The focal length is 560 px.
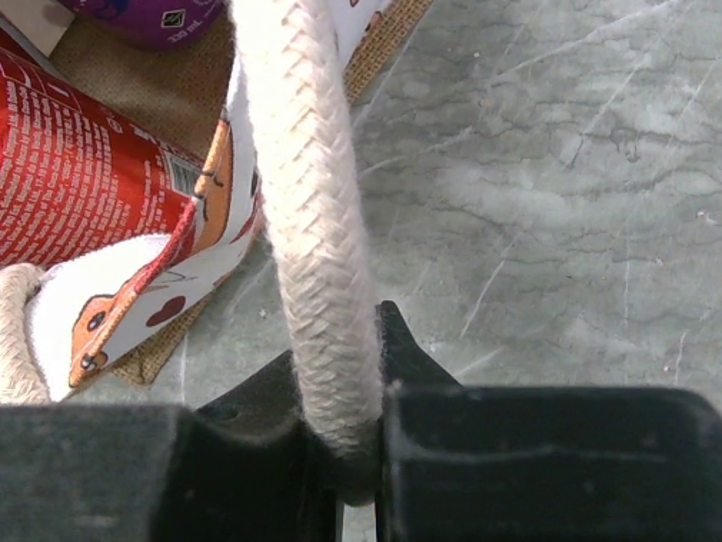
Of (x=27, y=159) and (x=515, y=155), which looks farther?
(x=515, y=155)

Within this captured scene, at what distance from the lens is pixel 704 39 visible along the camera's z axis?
182mm

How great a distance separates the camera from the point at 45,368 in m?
0.109

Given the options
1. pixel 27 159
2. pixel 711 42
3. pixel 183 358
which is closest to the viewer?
pixel 27 159

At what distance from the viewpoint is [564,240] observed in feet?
0.636

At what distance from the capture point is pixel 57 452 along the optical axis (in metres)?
0.033

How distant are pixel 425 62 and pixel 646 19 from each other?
0.079 meters

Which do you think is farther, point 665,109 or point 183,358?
point 183,358

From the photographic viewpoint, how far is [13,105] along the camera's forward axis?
0.431ft

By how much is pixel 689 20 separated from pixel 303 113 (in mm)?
190

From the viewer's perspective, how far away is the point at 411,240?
0.684ft

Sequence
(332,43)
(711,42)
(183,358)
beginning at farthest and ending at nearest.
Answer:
(183,358), (711,42), (332,43)

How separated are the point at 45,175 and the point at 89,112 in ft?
0.089

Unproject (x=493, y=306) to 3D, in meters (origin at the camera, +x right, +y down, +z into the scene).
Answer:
(0.048, 0.013, 0.200)

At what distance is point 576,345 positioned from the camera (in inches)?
7.59

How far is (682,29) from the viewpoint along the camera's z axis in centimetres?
18.4

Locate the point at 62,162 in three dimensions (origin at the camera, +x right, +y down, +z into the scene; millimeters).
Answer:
(-75, -27, 142)

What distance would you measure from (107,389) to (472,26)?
0.208m

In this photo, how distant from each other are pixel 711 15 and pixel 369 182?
13.2 cm

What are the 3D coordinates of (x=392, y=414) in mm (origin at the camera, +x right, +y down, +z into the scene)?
(2, 9, 34)

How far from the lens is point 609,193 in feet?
0.623

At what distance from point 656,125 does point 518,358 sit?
9.4 cm

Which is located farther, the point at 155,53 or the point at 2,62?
the point at 155,53
